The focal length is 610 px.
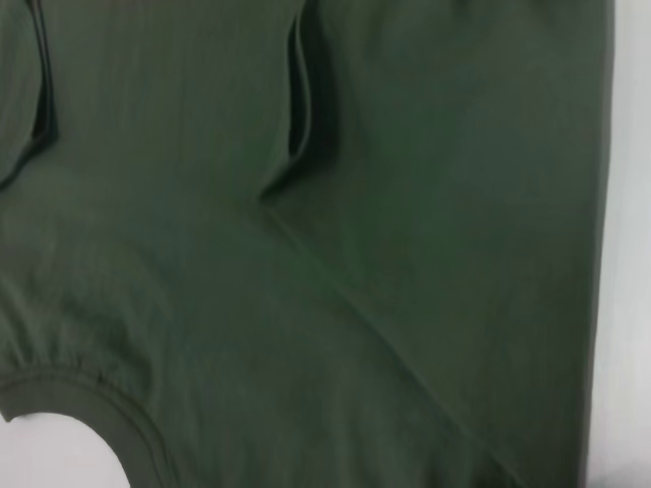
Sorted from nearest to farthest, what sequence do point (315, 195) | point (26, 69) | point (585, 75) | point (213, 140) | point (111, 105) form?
point (585, 75) → point (315, 195) → point (213, 140) → point (111, 105) → point (26, 69)

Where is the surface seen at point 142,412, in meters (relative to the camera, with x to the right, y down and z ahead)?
(-0.094, 0.083, 0.310)

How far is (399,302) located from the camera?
22.8cm

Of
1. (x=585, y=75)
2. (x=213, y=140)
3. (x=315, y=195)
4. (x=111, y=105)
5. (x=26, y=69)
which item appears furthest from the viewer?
(x=26, y=69)

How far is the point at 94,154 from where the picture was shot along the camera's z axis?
359 millimetres

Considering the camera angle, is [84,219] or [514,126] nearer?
[514,126]

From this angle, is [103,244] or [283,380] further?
[103,244]

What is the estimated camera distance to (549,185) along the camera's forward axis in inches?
7.87

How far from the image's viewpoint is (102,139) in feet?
1.167

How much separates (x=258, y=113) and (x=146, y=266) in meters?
0.101

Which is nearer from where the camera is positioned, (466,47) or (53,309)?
(466,47)

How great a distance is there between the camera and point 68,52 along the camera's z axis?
15.27 inches

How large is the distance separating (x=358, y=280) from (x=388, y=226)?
24 mm

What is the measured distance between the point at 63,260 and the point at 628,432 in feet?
1.001

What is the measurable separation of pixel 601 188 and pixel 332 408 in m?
0.127

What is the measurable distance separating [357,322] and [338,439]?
0.046 m

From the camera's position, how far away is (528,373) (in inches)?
7.78

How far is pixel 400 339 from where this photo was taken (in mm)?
226

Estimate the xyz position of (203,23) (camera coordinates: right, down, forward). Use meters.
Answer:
(-0.064, -0.112, 0.312)

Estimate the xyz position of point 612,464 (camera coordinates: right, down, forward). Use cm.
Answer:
(8.2, 6.4, 18.2)

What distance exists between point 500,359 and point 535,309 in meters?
0.020

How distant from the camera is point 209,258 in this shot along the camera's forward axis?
0.291 metres

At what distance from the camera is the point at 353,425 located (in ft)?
0.772
